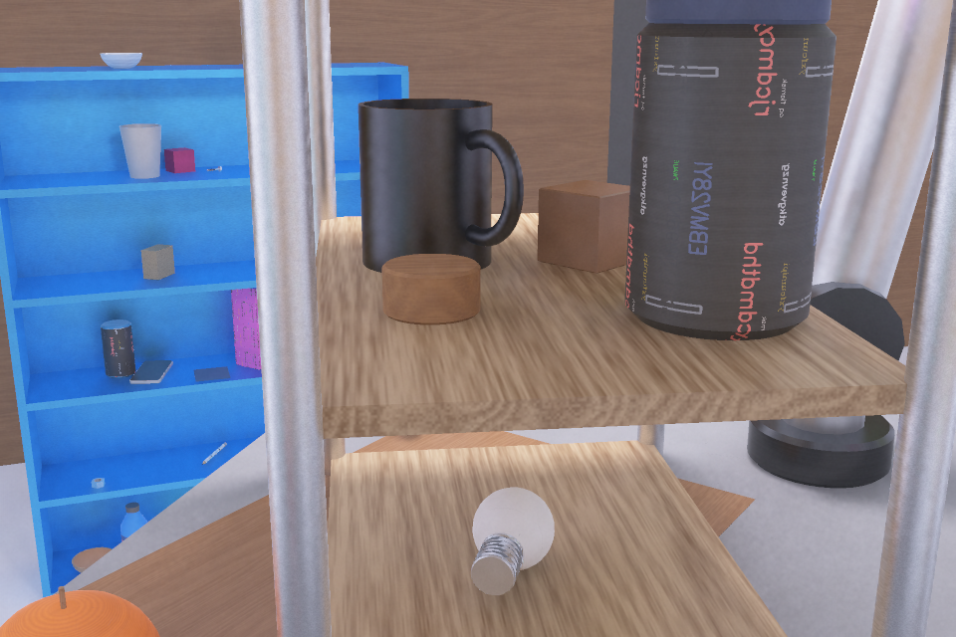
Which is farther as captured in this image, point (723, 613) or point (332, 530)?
point (332, 530)

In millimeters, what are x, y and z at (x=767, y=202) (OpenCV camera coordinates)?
(122, -49, 434)

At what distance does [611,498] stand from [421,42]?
2574mm

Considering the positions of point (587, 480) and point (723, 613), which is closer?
point (723, 613)

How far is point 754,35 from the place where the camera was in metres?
0.415

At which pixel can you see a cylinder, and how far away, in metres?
(431, 289), 0.472 metres

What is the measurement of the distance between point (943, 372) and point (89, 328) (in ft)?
7.394

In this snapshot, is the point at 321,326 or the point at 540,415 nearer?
the point at 540,415

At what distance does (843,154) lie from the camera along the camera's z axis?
0.727 metres

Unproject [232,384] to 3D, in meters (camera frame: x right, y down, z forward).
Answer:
(-0.554, 0.150, 2.322)

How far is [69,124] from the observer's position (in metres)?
2.243

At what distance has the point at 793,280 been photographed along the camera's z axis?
451mm

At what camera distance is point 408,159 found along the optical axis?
548 millimetres

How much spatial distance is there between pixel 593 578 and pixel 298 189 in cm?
35.4

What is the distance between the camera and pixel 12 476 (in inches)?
115.23

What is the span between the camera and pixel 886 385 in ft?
1.323

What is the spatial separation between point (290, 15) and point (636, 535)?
0.438 metres

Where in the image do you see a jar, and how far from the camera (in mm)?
(727,164), 430 mm

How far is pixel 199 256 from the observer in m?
2.417
